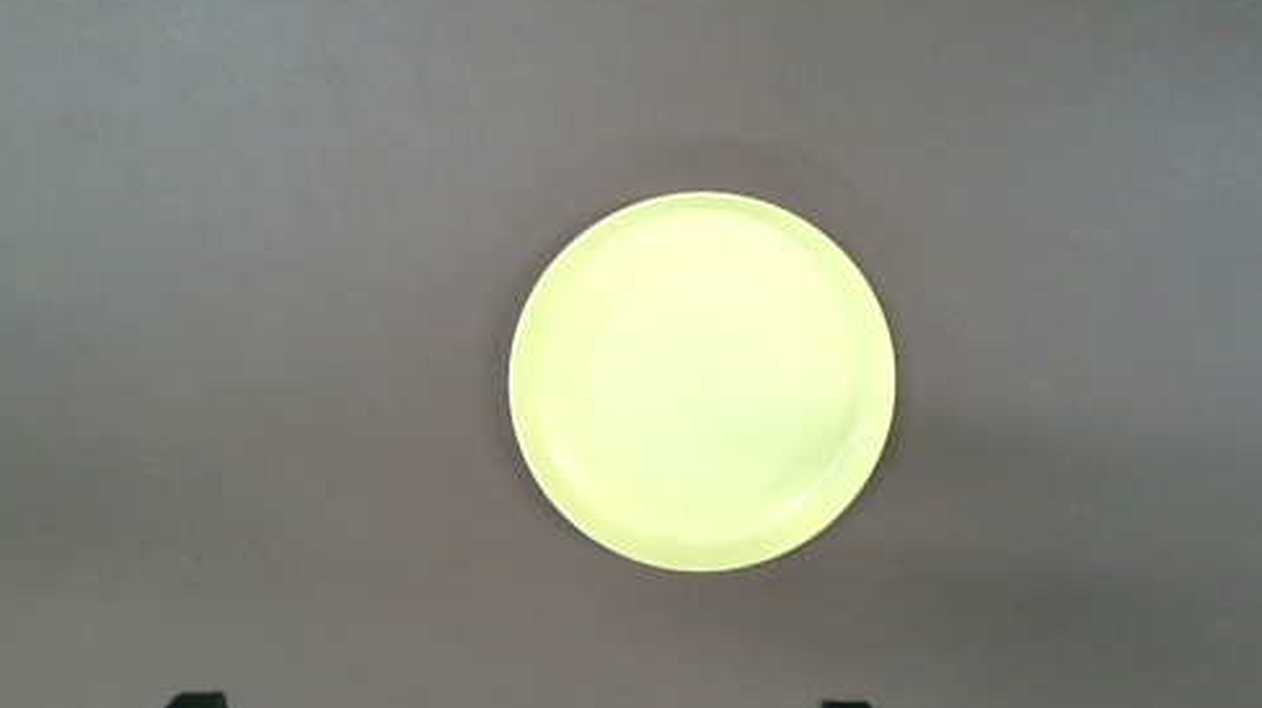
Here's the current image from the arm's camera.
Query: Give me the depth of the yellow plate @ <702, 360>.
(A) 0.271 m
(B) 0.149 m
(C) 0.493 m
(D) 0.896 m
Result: (C)
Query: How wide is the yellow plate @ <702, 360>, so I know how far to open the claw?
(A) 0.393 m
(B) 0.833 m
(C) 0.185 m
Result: (C)
